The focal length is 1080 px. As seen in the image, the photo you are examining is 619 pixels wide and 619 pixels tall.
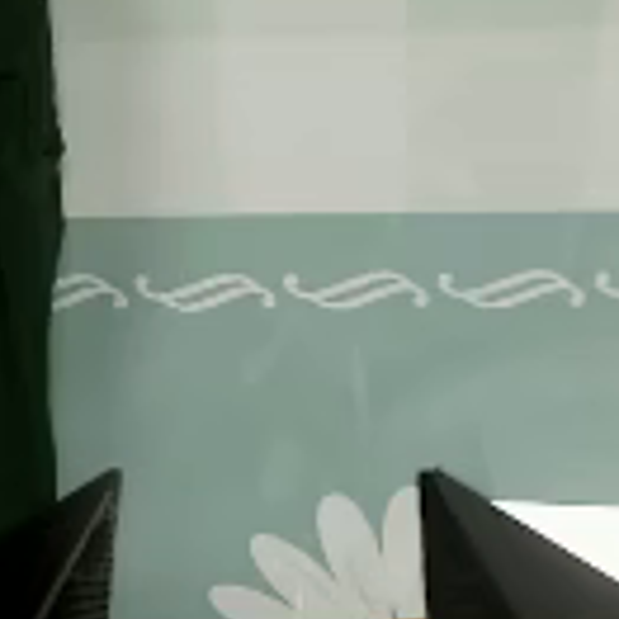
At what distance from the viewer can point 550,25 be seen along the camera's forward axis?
245 millimetres

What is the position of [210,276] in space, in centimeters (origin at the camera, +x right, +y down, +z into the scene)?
(-2.5, -0.8, 27.4)

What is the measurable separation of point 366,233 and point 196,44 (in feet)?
0.20

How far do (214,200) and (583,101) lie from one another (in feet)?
0.29

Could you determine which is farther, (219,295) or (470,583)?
(219,295)

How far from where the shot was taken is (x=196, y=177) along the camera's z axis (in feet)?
0.86

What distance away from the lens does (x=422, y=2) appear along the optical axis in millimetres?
243

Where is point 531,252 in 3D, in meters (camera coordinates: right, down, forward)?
(0.054, -0.014, 0.268)

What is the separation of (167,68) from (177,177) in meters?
0.03

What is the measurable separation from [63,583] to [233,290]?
129 millimetres

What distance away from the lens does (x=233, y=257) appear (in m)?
0.27

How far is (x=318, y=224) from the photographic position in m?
0.27

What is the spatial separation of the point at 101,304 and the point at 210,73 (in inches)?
2.67

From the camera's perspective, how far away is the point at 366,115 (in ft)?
0.84

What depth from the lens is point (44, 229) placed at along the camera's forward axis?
265mm

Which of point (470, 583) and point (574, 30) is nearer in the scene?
point (470, 583)

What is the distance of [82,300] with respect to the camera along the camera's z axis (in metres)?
0.28

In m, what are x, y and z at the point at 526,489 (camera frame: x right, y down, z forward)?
(0.058, 0.048, 0.296)

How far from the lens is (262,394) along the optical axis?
288mm

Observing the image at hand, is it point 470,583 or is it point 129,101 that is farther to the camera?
point 129,101

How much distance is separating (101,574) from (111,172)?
11.6 cm
